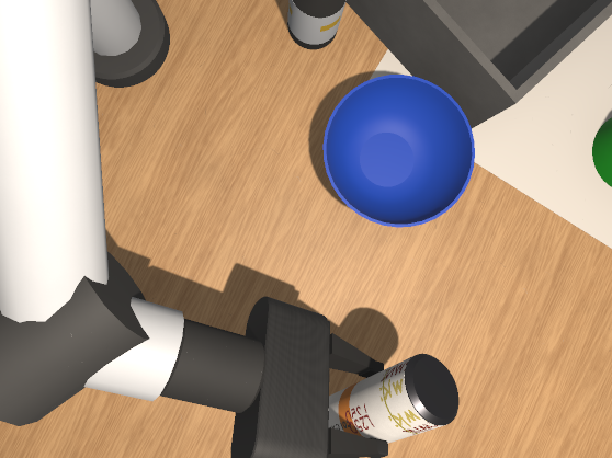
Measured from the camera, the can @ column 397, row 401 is 374 millimeters away.
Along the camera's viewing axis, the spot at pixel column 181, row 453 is 526 millimeters out.
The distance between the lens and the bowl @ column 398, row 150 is 544 millimeters.
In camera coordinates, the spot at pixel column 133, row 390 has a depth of 321 millimeters.
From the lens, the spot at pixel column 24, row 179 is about 247 millimeters away.
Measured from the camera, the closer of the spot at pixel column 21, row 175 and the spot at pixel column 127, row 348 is the spot at pixel column 21, row 175.
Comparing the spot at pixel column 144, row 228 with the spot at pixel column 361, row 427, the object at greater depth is the spot at pixel column 144, row 228.
